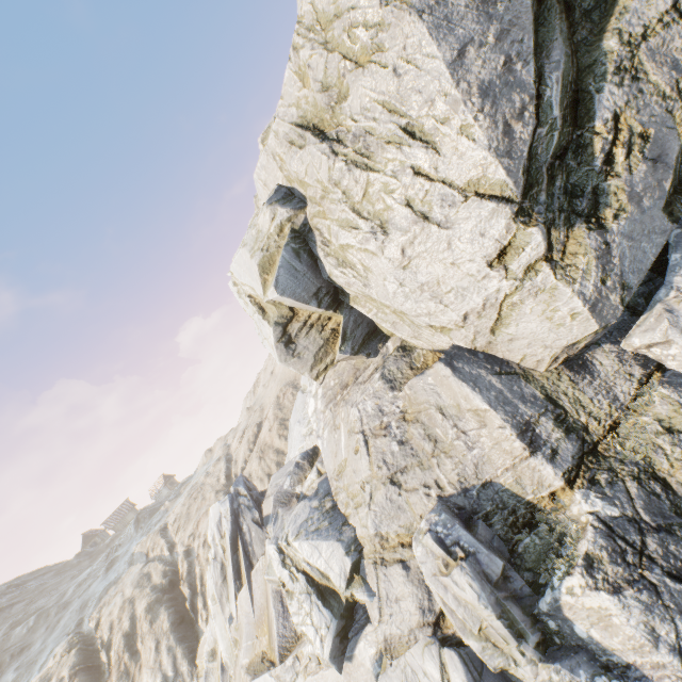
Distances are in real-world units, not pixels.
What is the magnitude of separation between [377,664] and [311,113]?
20148 millimetres

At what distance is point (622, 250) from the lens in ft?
29.4

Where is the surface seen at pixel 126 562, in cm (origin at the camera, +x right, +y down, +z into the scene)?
(-2731, 2813, 4338)

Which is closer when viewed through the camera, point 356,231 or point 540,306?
point 540,306

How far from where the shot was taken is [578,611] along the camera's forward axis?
8.61 m

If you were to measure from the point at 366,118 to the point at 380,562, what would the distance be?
15459mm

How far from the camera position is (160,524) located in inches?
1875

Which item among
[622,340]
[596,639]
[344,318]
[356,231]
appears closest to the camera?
[596,639]

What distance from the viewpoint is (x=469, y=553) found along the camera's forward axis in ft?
32.2

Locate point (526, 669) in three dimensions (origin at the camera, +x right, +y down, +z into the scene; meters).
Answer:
(4.78, 8.44, 8.76)

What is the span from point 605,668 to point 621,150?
507 inches

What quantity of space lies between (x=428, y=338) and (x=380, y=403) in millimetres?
3492

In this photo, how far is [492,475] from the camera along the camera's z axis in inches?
434

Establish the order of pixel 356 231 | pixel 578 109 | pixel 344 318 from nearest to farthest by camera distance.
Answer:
pixel 578 109
pixel 356 231
pixel 344 318

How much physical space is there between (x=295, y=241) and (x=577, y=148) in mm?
10306

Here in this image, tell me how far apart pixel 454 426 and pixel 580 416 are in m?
3.74

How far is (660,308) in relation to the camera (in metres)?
9.19

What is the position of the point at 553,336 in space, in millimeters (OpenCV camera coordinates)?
(6371, -144, 10219)

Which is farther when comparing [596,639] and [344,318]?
[344,318]

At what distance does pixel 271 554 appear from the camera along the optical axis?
1552cm

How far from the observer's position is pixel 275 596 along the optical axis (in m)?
16.4

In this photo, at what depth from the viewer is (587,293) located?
9.09 metres

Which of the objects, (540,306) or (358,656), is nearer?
(540,306)
